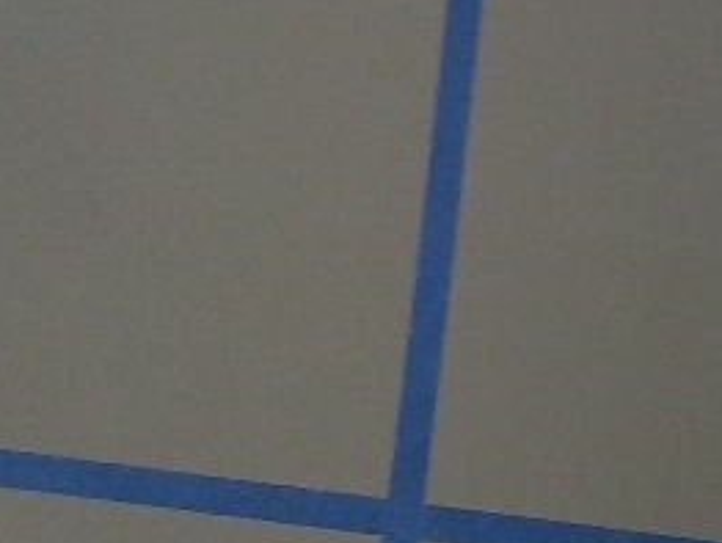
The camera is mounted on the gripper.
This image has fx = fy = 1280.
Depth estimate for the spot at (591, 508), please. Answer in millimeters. 344
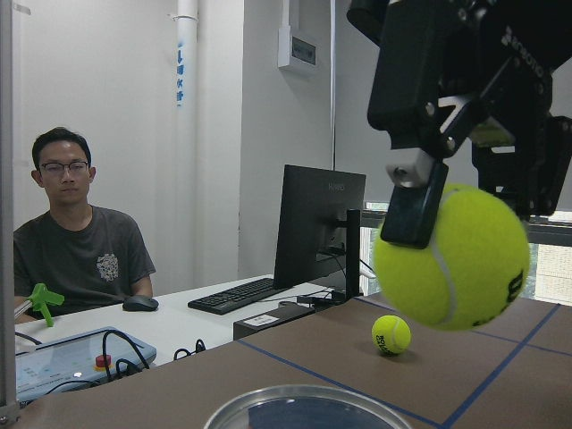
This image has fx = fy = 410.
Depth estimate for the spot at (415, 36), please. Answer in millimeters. 180
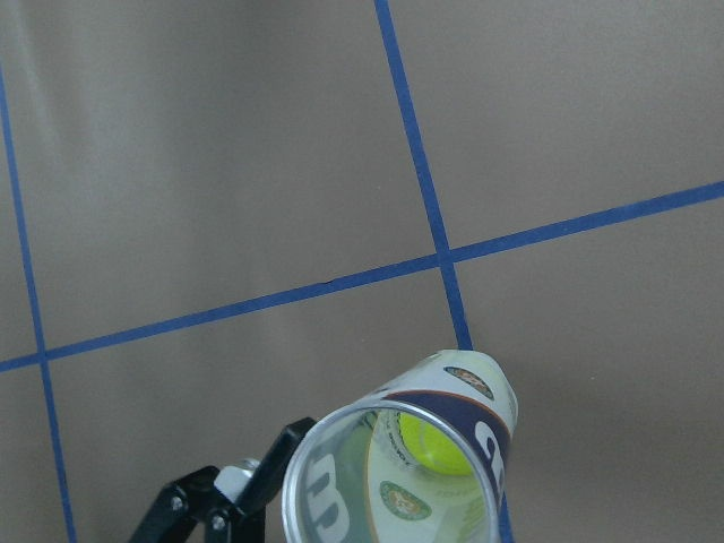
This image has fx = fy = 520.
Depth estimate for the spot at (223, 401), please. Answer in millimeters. 443
